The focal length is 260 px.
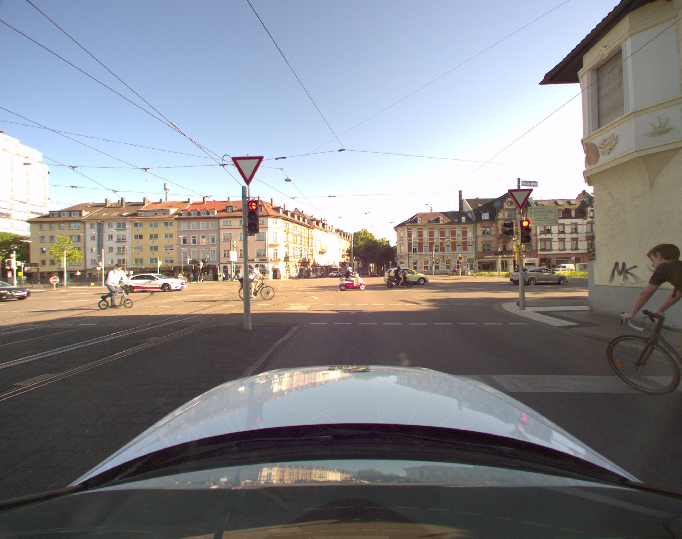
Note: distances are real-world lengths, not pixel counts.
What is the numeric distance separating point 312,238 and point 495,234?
47.3 m

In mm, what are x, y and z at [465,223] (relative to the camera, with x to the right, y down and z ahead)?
(26651, -9930, 56987)

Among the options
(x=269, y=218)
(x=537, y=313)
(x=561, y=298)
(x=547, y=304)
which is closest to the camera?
(x=537, y=313)

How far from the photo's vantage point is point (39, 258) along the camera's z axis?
193 ft

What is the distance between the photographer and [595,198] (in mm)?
7484

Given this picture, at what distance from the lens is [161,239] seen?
58465mm

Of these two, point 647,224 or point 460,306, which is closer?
point 647,224

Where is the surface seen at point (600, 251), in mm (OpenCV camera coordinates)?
(7377, -476, 7379)

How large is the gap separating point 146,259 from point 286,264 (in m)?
31.3

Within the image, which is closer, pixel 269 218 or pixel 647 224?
pixel 647 224

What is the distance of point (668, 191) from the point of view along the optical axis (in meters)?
5.80

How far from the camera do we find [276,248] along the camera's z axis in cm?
5891

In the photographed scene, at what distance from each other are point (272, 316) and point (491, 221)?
61.2m

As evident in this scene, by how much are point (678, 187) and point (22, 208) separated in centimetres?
12771

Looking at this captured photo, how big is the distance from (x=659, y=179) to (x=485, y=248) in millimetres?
57304

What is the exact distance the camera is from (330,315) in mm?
8173

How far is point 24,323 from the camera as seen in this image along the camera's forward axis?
304 inches

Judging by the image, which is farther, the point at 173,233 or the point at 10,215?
the point at 10,215

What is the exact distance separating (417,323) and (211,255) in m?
61.4

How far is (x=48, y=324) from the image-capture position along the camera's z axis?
742 centimetres

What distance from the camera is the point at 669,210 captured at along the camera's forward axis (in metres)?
5.77

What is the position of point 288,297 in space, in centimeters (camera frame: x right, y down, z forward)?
(-299, 152, 1340)

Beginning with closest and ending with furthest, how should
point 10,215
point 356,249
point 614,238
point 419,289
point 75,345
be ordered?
point 75,345
point 614,238
point 419,289
point 356,249
point 10,215
